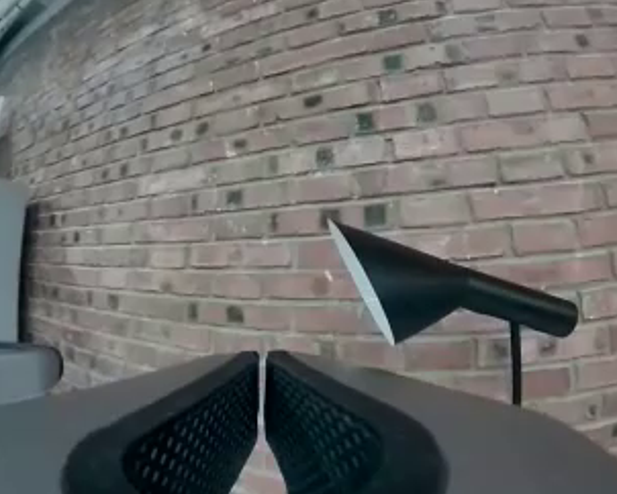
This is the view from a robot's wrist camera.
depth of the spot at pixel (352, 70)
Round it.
55 centimeters

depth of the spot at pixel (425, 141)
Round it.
51 centimeters

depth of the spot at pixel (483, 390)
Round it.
47 centimeters

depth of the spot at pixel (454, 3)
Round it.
49 centimeters

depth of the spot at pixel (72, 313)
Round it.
74 centimeters

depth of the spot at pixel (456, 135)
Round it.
50 centimeters

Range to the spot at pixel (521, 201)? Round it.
46 centimeters

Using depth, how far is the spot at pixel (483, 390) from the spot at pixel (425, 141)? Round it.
43 centimeters

